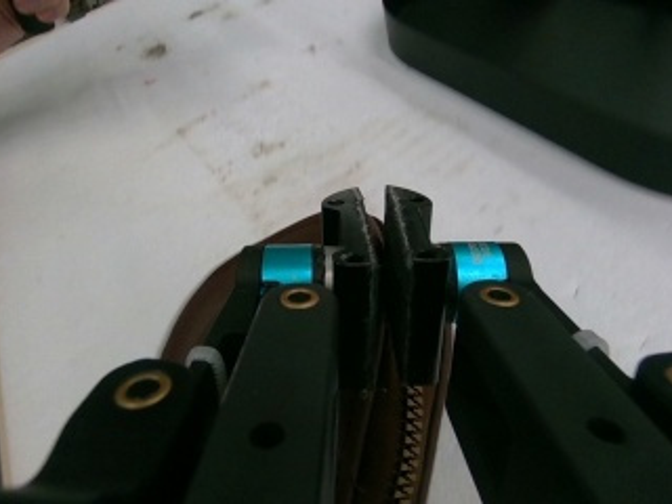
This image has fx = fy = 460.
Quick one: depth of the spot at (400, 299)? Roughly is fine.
approximately 9cm
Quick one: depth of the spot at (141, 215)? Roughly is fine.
approximately 27cm
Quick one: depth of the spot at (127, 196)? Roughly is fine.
approximately 28cm
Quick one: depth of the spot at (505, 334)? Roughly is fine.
approximately 7cm
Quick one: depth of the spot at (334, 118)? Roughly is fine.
approximately 28cm
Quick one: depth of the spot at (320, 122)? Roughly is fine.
approximately 28cm
